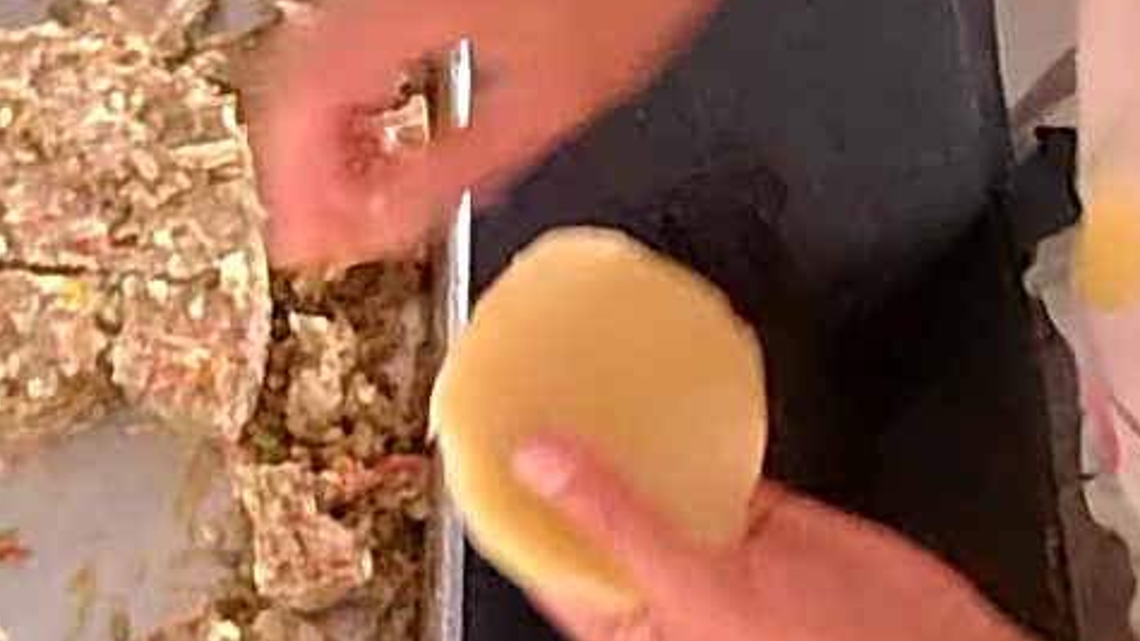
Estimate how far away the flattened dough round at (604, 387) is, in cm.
38.3
